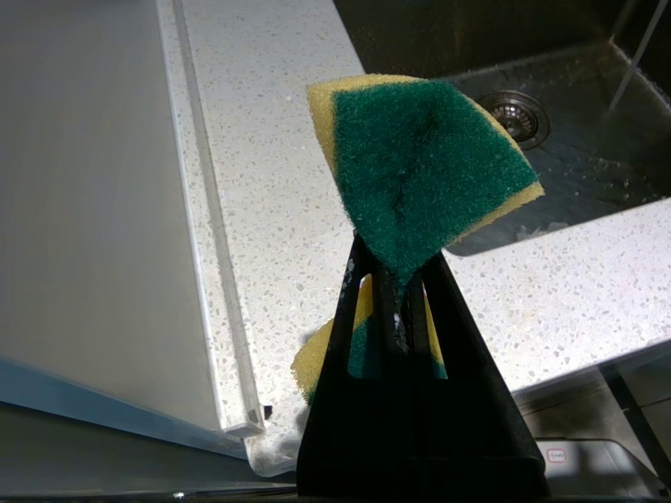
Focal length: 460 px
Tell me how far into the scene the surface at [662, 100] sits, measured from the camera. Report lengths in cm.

roughly 68.4 cm

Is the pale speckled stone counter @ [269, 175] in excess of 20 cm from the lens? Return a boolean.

true

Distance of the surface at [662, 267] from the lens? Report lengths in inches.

roughly 12.0 in

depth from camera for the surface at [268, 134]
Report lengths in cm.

roughly 35.9 cm

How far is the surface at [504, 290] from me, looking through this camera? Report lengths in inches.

roughly 11.8 in

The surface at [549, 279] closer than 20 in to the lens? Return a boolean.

true

